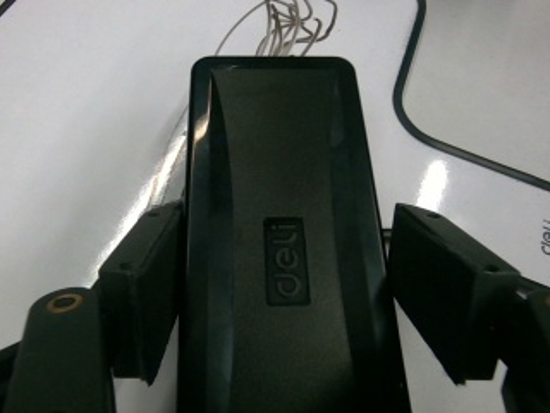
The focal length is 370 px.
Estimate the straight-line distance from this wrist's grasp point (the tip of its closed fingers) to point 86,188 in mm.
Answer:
69

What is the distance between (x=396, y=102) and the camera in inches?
5.76

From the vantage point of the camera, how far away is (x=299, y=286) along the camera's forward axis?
77 millimetres

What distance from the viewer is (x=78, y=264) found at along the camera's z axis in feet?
0.369

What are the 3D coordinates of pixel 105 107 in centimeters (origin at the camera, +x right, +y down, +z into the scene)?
(-6.2, -3.6, 13.4)

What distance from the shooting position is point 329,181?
3.44 inches

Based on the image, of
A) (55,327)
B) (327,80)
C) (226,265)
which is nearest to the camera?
(55,327)

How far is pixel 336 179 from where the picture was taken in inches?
3.45

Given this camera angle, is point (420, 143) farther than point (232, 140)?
Yes

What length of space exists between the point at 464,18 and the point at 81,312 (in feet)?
0.637

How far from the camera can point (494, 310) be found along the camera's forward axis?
6.4cm

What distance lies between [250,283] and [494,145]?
0.396ft

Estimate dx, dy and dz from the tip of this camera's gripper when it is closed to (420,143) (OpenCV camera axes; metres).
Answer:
(0.050, -0.031, 0.027)

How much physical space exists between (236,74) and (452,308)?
0.239ft

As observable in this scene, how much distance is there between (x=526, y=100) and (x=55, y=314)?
0.181m

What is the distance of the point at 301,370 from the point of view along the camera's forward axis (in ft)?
0.233

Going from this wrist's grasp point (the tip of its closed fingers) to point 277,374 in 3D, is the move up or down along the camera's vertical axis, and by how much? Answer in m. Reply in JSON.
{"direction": "down", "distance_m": 0.024}

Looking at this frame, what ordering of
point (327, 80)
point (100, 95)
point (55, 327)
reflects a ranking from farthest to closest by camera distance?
point (100, 95) → point (327, 80) → point (55, 327)

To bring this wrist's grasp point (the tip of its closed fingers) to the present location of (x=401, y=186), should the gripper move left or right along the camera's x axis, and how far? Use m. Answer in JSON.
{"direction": "right", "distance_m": 0.040}

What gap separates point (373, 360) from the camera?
0.240 feet

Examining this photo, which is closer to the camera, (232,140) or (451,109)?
(232,140)

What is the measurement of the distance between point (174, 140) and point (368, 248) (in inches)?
3.21

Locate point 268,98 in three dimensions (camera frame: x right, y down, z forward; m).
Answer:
(-0.002, -0.027, 0.095)

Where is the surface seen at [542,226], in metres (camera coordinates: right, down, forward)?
(0.092, 0.007, 0.132)

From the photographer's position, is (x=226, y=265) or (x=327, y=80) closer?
(x=226, y=265)

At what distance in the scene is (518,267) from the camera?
125 millimetres
